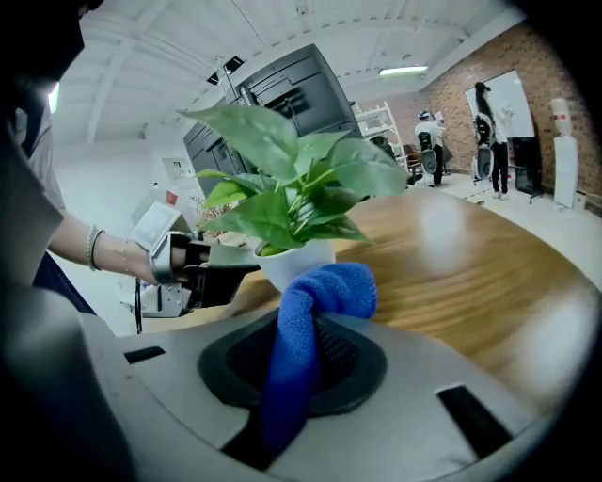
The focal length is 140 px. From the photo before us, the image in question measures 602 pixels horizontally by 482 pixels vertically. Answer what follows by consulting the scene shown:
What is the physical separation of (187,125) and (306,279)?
3.038 meters

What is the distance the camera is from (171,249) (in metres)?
0.138

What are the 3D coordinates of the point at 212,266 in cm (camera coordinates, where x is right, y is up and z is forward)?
(-10.8, -3.3, 15.9)

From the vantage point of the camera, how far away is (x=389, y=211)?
1.036 ft

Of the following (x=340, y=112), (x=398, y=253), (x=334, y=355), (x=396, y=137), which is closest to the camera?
(x=334, y=355)

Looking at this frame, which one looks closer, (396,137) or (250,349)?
(250,349)

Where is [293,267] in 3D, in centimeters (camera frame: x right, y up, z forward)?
(-0.5, -2.9, 14.6)

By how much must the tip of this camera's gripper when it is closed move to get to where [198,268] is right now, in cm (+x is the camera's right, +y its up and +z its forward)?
(-12.6, 1.5, 5.8)

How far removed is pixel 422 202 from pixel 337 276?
347mm

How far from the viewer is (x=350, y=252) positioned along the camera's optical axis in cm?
23.9

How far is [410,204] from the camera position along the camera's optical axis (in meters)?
0.300

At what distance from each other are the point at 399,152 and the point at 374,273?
3.663 meters

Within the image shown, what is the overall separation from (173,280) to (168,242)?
0.046 m

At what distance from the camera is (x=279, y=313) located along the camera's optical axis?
95mm

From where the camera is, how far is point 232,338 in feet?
0.193

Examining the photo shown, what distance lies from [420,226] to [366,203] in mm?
245

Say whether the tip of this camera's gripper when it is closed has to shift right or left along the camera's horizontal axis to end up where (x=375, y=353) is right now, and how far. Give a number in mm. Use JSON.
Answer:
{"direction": "right", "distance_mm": 40}

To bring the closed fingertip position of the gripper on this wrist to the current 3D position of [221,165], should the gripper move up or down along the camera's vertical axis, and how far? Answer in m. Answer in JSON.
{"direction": "up", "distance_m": 0.566}

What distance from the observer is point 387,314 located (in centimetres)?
11.8

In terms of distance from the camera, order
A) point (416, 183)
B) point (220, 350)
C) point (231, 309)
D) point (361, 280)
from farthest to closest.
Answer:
point (416, 183), point (231, 309), point (361, 280), point (220, 350)

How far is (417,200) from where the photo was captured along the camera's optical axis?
0.305 metres

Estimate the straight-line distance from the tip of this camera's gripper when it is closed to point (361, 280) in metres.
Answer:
0.062

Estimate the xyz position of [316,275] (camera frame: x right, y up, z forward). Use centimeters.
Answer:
(1.3, -2.7, 10.7)

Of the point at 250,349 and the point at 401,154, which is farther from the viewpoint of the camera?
the point at 401,154

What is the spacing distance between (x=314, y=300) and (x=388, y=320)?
8.2cm

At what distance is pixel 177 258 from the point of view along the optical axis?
0.486 feet

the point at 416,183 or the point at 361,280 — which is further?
the point at 416,183
